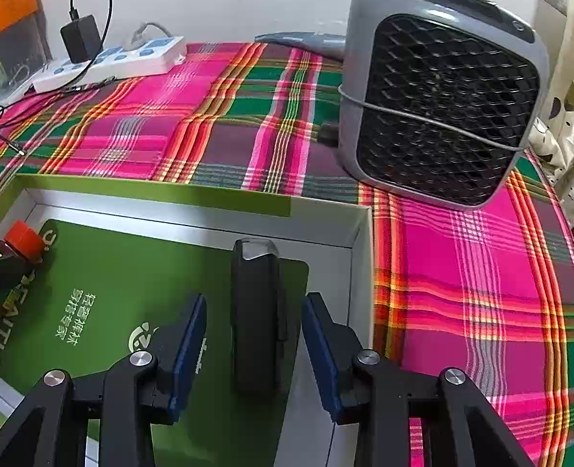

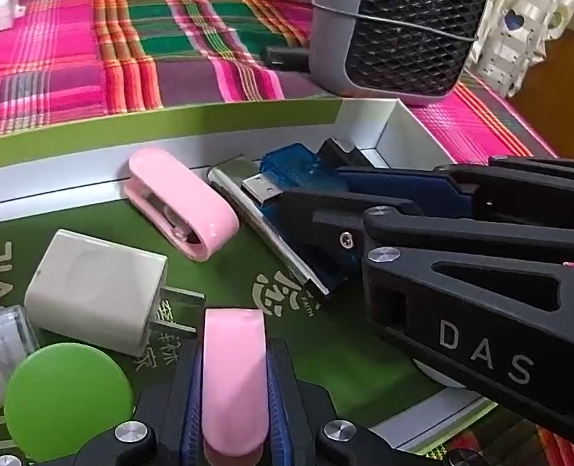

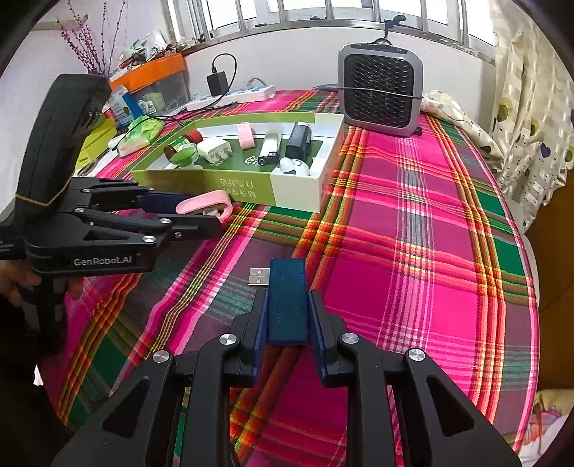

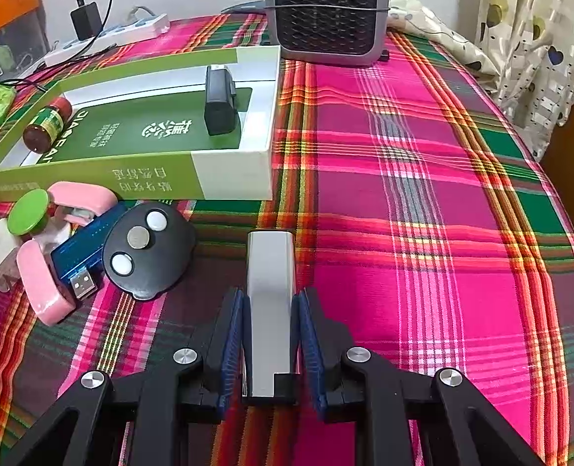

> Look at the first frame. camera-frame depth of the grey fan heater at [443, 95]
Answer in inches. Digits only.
4.7
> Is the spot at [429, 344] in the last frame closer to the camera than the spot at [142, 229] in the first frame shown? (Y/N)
Y
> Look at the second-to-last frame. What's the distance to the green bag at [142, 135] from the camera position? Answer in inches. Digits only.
13.9
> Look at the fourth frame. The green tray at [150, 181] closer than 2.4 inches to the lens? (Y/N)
N
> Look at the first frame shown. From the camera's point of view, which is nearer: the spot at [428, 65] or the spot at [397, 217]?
spot at [428, 65]
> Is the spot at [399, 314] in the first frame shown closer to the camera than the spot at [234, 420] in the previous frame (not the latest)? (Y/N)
N
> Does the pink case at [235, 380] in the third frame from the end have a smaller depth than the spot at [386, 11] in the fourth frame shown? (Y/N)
Y
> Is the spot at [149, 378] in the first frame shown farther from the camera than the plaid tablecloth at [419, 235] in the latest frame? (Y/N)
N
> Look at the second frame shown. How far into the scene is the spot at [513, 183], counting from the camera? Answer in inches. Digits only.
4.7
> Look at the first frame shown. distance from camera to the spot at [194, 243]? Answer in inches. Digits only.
6.2
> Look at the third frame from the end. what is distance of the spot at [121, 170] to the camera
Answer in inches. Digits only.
6.4
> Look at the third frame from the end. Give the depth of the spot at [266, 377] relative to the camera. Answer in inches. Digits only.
4.1
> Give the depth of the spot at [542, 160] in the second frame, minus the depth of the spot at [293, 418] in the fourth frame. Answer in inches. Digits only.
1.3
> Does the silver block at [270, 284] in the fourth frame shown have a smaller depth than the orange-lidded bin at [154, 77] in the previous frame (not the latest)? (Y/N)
Y
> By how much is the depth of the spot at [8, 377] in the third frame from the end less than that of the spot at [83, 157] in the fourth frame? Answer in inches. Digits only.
4.2
